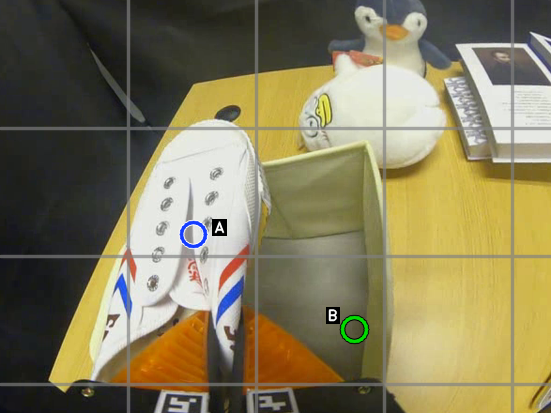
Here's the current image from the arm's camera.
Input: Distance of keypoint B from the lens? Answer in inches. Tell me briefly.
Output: In this image, the depth of keypoint B is roughly 11.9 in.
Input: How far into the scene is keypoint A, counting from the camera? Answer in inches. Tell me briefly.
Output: Relative to the camera, keypoint A sits at a depth of 5.9 in.
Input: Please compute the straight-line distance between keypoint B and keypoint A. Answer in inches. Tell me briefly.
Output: Measured in 3D, the distance from keypoint B to keypoint A is 9.5 in.
